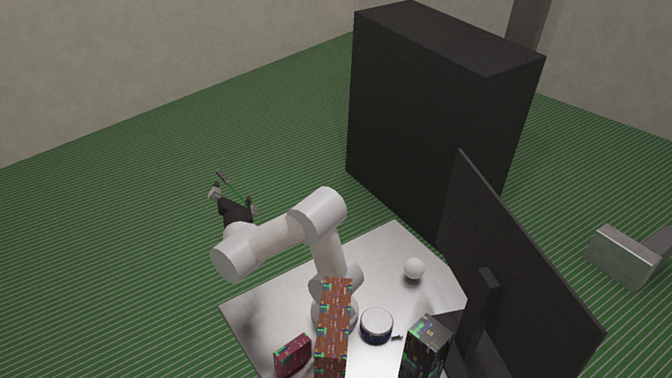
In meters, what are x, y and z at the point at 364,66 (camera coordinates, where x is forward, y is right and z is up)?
(2.406, 0.148, 0.627)

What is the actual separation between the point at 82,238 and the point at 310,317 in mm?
1736

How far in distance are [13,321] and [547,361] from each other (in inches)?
84.91

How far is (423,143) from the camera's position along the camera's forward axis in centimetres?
223.8

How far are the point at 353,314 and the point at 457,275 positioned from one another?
0.917 feet

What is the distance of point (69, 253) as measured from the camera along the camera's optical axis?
92.66 inches

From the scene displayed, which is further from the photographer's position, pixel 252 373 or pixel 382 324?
pixel 252 373

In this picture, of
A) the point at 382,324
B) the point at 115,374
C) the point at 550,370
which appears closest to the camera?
the point at 550,370

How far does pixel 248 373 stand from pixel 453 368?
1.041m

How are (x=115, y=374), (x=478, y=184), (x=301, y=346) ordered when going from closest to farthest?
(x=478, y=184), (x=301, y=346), (x=115, y=374)

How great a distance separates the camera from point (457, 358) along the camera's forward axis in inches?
45.07

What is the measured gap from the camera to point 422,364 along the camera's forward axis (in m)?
1.007

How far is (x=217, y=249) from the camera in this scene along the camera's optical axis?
1.007 m

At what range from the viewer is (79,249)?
7.792ft

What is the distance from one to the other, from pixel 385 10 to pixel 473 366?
1785 mm

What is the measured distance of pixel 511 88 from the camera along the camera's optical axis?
6.395 feet

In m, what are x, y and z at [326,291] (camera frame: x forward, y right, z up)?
(0.958, -0.019, -0.209)

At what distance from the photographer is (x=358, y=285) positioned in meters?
1.149

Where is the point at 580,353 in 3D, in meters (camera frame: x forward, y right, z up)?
(0.767, 0.399, -0.268)

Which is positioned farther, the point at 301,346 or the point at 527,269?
the point at 301,346

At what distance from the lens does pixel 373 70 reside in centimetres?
236.1

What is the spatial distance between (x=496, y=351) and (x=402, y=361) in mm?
264
